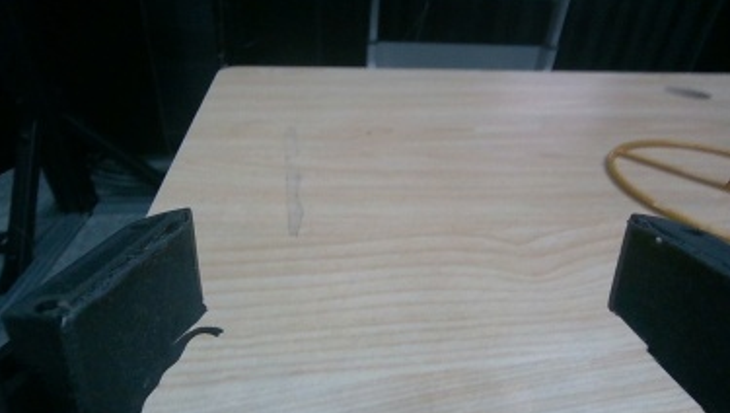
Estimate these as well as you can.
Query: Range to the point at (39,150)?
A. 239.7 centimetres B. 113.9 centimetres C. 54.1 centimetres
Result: B
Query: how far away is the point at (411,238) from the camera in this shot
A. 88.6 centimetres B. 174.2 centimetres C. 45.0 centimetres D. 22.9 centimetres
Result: D
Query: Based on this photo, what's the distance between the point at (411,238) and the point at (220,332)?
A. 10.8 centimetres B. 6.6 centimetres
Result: A
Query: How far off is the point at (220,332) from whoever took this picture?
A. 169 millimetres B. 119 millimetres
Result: A
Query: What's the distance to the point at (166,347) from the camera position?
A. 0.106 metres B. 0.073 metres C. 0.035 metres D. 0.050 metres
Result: B
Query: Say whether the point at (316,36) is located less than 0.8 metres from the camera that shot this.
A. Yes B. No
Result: B
